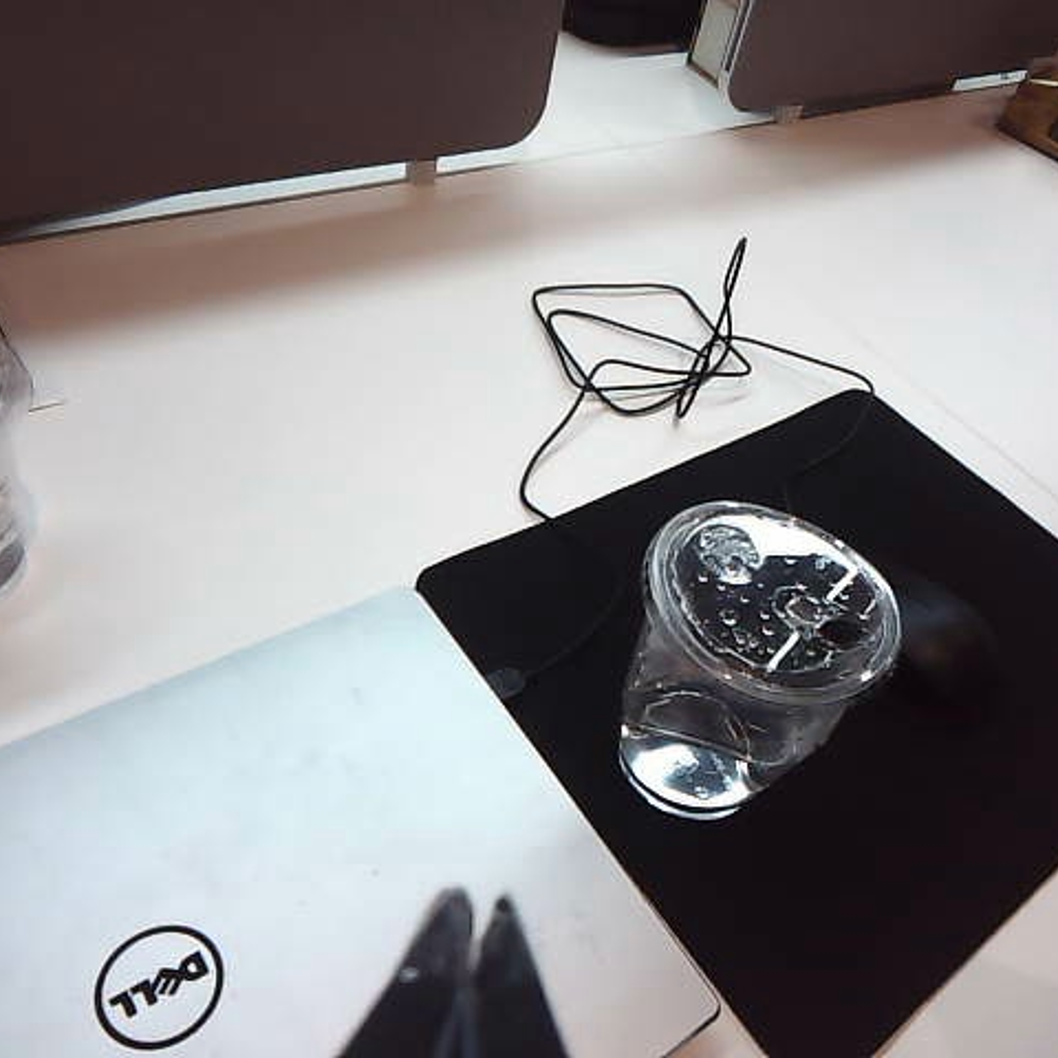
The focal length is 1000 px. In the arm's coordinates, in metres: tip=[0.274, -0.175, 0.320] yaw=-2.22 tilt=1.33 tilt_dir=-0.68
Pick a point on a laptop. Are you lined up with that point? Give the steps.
Laptop: pixel (192, 871)
Spot straight below the gripper: below the picture
Gap right in the picture ≈ -0.095 m
Gap up in the picture ≈ 0.139 m
Picture right, in the arm's axes = (cos(yaw), sin(yaw)) = (cos(-2.22), sin(-2.22)) = (-0.605, -0.797)
Picture up, in the arm's axes = (-sin(yaw), cos(yaw)) = (0.797, -0.605)
Move = gap right * picture right + gap up * picture up = -0.095 * (-0.605, -0.797) + 0.139 * (0.797, -0.605) = (0.168, -0.008) m
Goal = tip + move = (0.274, -0.175) + (0.168, -0.008) = (0.442, -0.183) m
Length of the move = sqrt(0.168^2 + (-0.008)^2) = 0.168 m
Lined up (within 0.02 m)? 0.168 >= 0.02, so no
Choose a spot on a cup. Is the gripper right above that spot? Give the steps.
Cup: pixel (770, 633)
Spot straight below the gripper: below the picture
Gap right in the picture ≈ 0.101 m
Gap up in the picture ≈ 0.196 m
Picture right, in the arm's axes = (cos(yaw), sin(yaw)) = (cos(-2.22), sin(-2.22)) = (-0.605, -0.797)
Picture up, in the arm's axes = (-sin(yaw), cos(yaw)) = (0.797, -0.605)
Move = gap right * picture right + gap up * picture up = 0.101 * (-0.605, -0.797) + 0.196 * (0.797, -0.605) = (0.095, -0.199) m
Goal = tip + move = (0.274, -0.175) + (0.095, -0.199) = (0.369, -0.374) m
Length of the move = sqrt(0.095^2 + (-0.199)^2) = 0.221 m
Lined up (within 0.02 m)? 0.221 >= 0.02, so no
